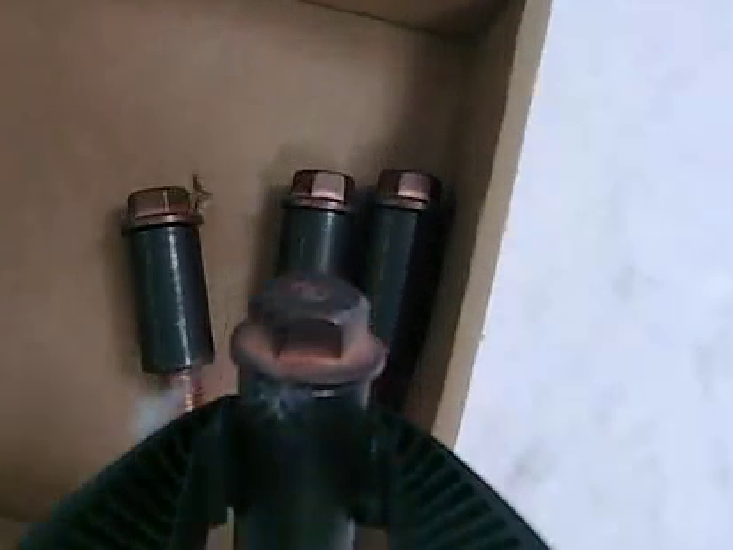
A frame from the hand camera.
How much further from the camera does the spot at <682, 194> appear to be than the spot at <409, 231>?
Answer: 0.03 metres.
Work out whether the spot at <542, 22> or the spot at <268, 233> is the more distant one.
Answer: The spot at <268, 233>.
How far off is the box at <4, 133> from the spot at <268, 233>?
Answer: 0.08 metres.
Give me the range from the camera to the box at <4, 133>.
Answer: 0.21 metres.
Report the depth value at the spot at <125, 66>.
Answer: 0.21 metres.
